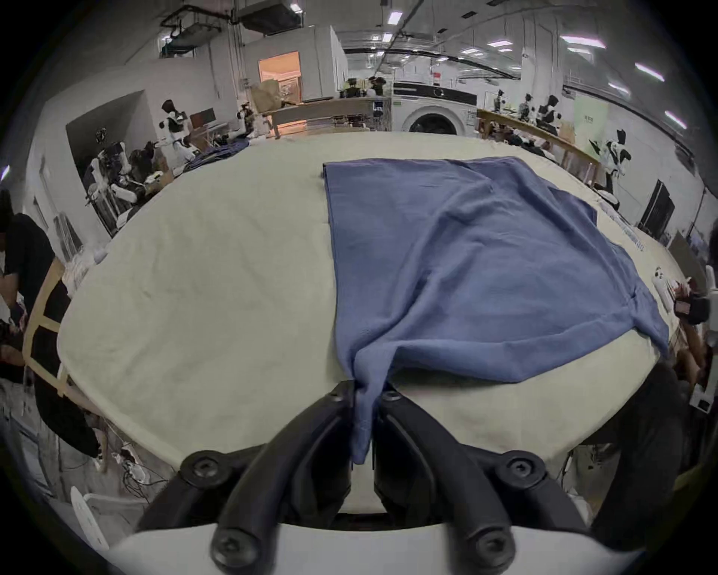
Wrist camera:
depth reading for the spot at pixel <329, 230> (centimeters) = 26
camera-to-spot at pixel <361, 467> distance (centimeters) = 9
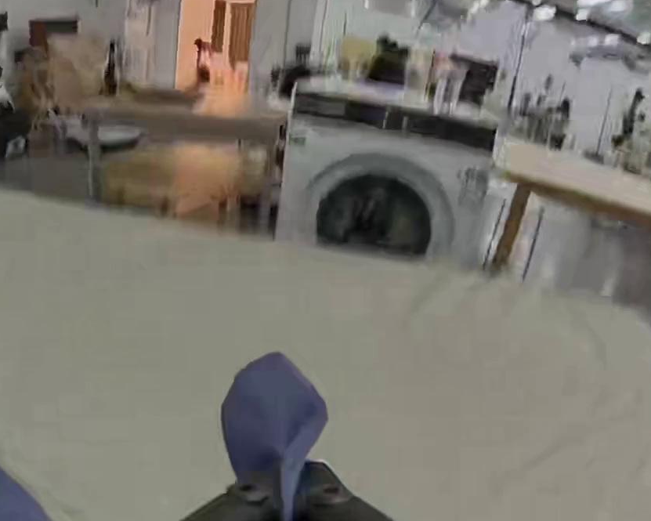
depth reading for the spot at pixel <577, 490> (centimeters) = 41
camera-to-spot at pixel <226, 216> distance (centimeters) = 157
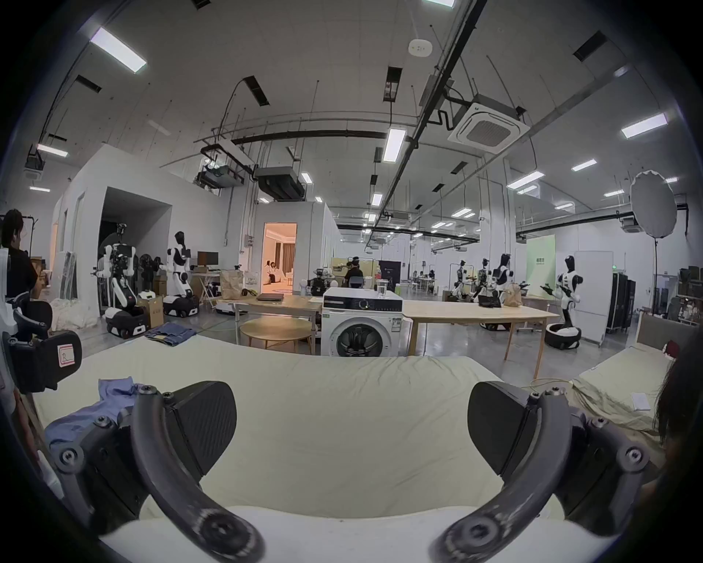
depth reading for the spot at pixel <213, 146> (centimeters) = 326
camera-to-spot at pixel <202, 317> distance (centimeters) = 312
